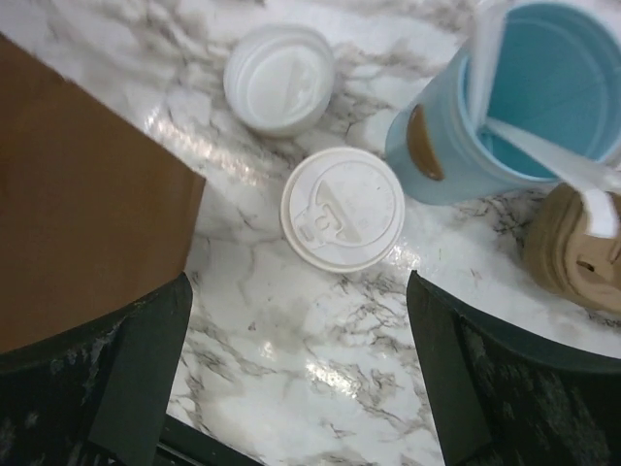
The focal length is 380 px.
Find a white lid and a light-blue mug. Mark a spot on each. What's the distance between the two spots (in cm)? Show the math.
White lid: pixel (343, 203), depth ~ 26.3 cm
Light-blue mug: pixel (557, 84), depth ~ 26.7 cm
Offset in the image plane ~ 17.4 cm
Depth offset = 26.7 - 26.3 = 0.4 cm
Distance = sqrt(offset in the image plane**2 + depth offset**2) = sqrt(17.4**2 + 0.4**2) = 17.4 cm
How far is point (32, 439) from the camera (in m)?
0.066
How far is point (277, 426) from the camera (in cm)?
35.8
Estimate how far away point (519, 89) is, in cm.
30.0
